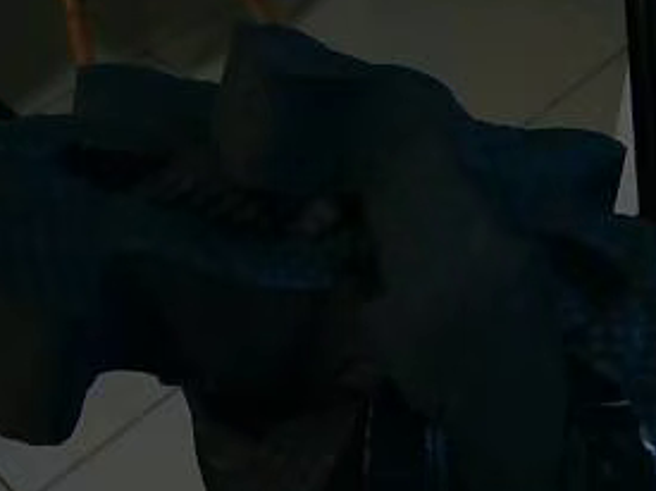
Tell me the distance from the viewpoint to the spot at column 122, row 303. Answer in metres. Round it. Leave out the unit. 0.11
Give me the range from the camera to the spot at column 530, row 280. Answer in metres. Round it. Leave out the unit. 0.09
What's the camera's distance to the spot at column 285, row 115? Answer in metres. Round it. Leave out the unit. 0.11
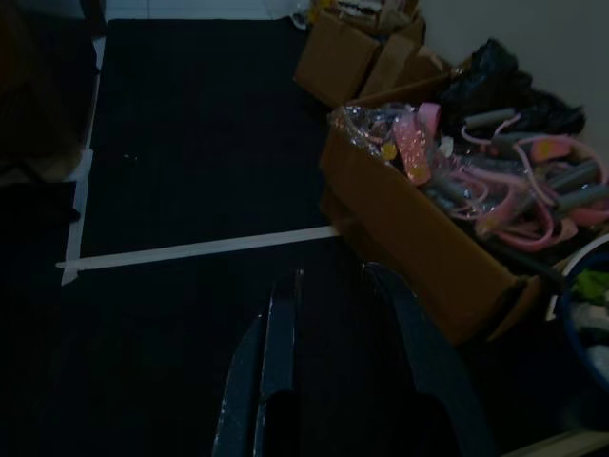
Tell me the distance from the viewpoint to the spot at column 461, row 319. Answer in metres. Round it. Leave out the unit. 0.72
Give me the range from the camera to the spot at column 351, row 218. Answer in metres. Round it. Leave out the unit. 0.94
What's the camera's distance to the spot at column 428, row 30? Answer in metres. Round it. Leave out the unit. 1.23
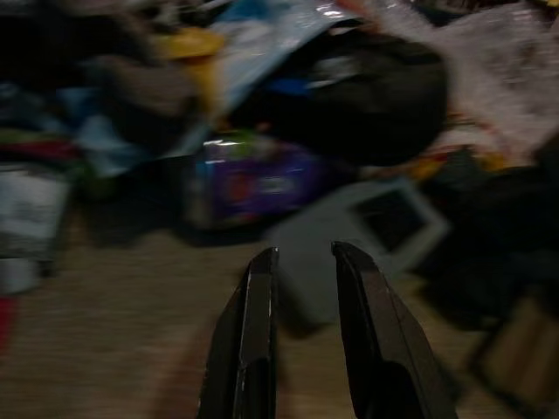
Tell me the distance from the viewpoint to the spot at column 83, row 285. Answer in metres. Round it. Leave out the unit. 0.16
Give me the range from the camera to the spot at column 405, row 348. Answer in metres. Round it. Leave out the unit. 0.07
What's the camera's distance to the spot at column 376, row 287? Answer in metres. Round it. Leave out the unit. 0.08
